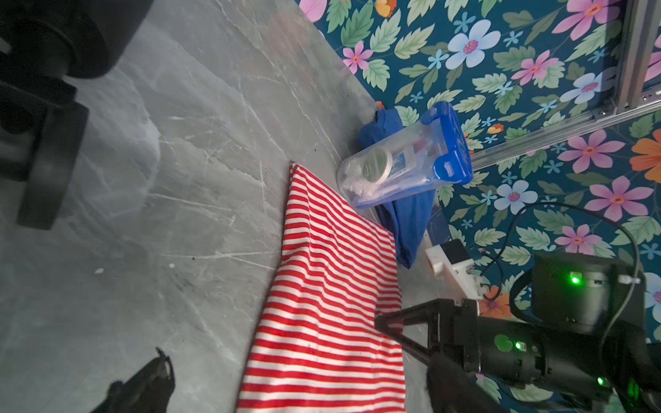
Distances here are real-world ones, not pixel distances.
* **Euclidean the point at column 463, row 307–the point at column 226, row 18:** 37 cm
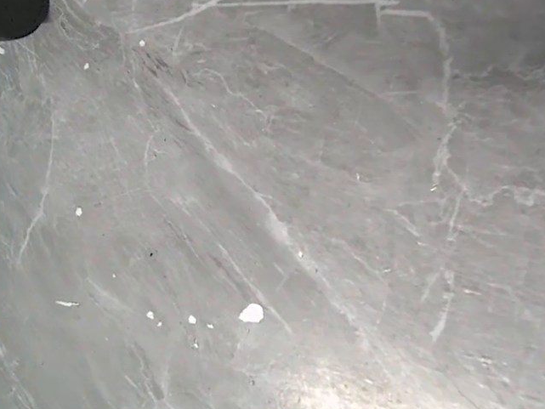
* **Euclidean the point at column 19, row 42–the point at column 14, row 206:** 9 cm
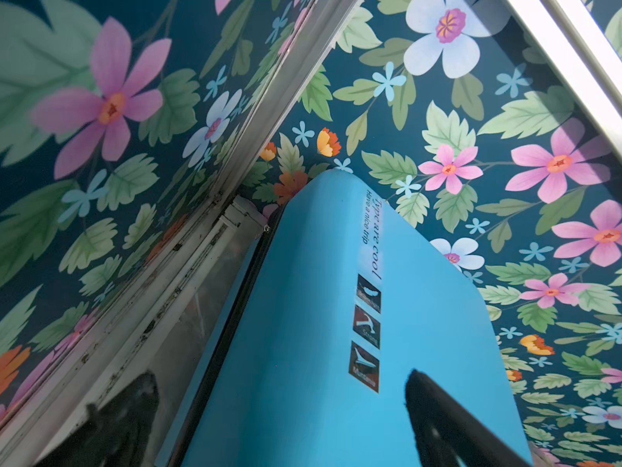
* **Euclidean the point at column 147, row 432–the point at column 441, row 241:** 44 cm
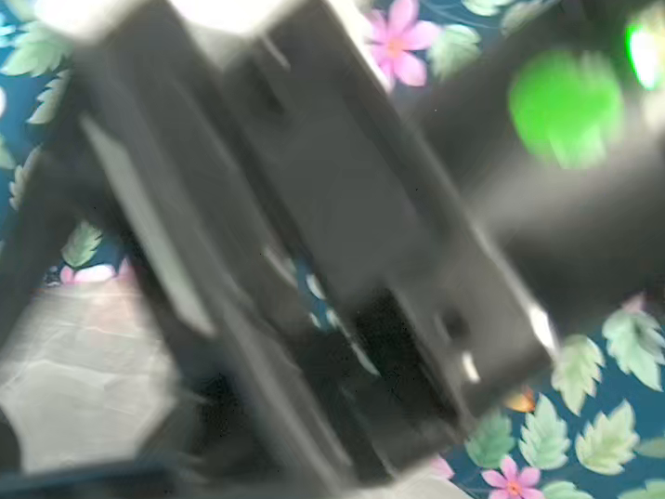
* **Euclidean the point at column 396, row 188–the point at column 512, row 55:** 4 cm
